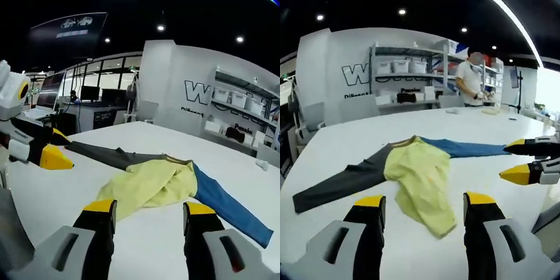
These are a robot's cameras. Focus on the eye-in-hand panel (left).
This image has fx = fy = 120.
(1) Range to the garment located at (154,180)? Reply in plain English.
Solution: The camera is separated from the garment located at (154,180) by 0.31 meters.
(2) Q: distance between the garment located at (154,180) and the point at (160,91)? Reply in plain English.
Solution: The real-world distance between the garment located at (154,180) and the point at (160,91) is approximately 2.45 meters.
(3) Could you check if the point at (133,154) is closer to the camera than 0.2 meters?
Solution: no
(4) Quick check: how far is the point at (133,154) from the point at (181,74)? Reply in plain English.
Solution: Between the point at (133,154) and the point at (181,74), the distance is 2.58 meters.
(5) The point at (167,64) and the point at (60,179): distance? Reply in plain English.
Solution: Going straight from the point at (167,64) to the point at (60,179) covers 2.74 meters.
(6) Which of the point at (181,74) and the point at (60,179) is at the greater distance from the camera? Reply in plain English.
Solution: Between the point at (181,74) and the point at (60,179), the greater distance from the camera belongs to the point at (181,74).
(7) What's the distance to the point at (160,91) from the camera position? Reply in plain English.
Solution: Along the camera's viewing axis, the point at (160,91) is 2.44 meters out.
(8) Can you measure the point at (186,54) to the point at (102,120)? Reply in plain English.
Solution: In the real scene, the point at (186,54) and the point at (102,120) are separated by 2.39 meters, point to point.
